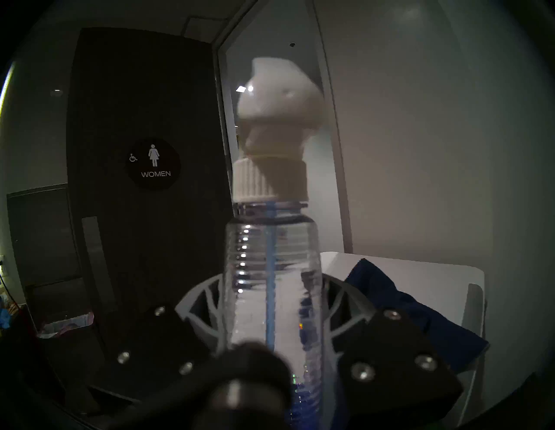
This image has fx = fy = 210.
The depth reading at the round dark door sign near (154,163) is 1121 millimetres.
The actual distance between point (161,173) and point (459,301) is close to 1340 millimetres.
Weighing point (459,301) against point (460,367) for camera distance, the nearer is point (460,367).
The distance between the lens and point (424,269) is 482 millimetres.
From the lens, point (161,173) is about 1146 millimetres away.
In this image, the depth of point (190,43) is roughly 1244 millimetres.
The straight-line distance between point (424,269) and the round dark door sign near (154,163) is 1303 millimetres.
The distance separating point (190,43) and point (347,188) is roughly 1459 millimetres.
